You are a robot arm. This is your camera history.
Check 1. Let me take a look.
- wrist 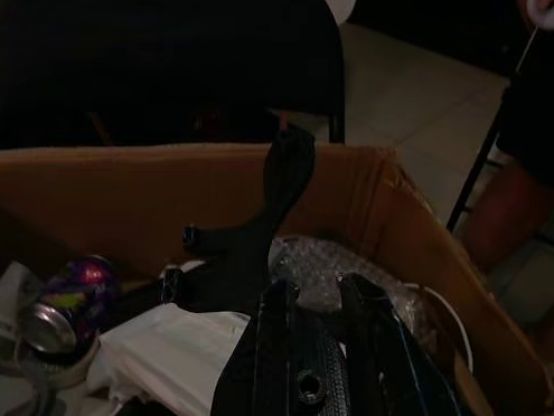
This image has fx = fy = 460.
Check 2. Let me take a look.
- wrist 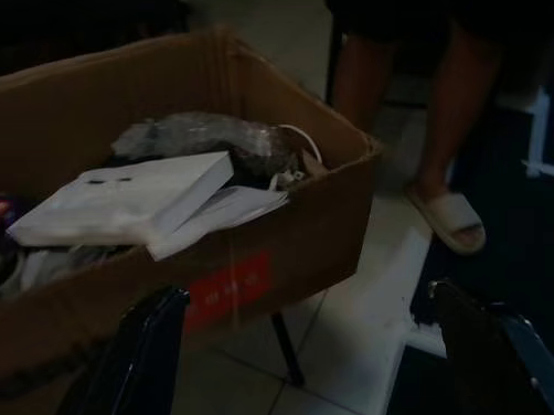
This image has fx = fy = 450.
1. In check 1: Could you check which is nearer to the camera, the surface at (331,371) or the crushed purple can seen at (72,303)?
surface at (331,371)
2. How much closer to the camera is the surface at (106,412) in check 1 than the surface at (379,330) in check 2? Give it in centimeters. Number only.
49.1
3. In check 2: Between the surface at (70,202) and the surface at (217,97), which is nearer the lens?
surface at (70,202)
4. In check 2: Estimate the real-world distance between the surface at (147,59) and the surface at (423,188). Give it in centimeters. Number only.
80.5
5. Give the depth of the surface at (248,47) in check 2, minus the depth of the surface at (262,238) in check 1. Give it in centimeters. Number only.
39.4
